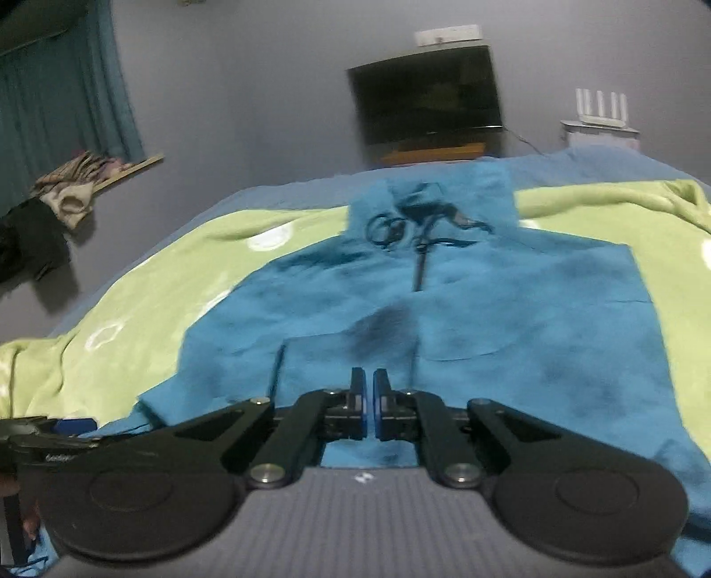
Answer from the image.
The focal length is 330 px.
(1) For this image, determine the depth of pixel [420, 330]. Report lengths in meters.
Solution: approximately 0.367 m
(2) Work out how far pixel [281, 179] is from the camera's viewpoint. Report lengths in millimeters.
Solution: approximately 2410 mm
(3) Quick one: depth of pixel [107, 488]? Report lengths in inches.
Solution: approximately 1.6 in
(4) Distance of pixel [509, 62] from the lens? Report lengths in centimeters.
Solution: approximately 129.5 cm
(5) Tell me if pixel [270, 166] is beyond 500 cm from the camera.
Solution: no
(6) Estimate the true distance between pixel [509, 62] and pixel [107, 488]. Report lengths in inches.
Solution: approximately 79.0 in
